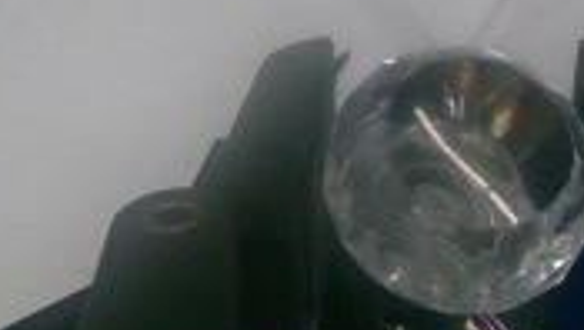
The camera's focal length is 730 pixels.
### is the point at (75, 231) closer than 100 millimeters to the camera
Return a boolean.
false

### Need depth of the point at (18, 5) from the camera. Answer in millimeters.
about 211 millimeters

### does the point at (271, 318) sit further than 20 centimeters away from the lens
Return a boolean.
false

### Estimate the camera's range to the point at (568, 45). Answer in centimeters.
about 19.6 centimeters

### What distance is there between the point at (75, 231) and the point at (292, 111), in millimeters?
about 112 millimeters

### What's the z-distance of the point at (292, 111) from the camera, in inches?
about 3.4 inches

